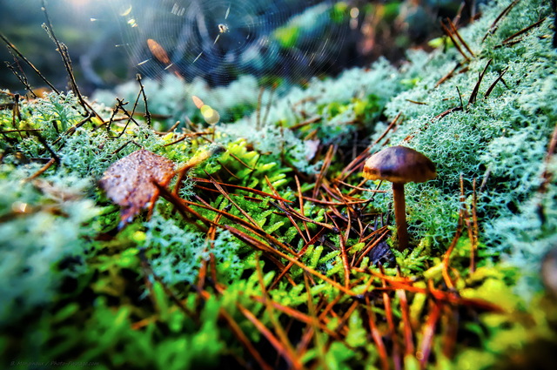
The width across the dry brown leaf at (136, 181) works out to 1 inch.
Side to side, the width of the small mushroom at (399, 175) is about 1 inch.
